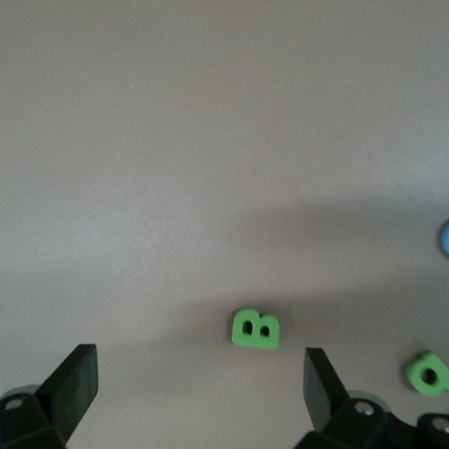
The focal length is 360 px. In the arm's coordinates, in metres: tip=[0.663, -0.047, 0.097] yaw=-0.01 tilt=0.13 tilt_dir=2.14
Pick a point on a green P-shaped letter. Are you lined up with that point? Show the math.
Green P-shaped letter: at (431, 378)
Going straight down, the gripper lands at: (219, 317)
Offset right in the picture ≈ 0.145 m
Offset up in the picture ≈ -0.042 m
Picture right, in the arm's axes = (cos(yaw), sin(yaw)) = (cos(-0.01), sin(-0.01)) = (1.000, -0.010)
Picture up, in the arm's axes = (-sin(yaw), cos(yaw)) = (0.010, 1.000)
Move = offset right × picture right + offset up × picture up = 0.145 × (1.000, -0.010) + (-0.042) × (0.010, 1.000) = (0.145, -0.043) m
New position = tip + move = (0.663, -0.047) + (0.145, -0.043) = (0.808, -0.090) m
Length of the move = √(0.145² + (-0.043)²) = 0.151 m
Lined up (within 0.02 m)? 0.151 ≥ 0.02, so no
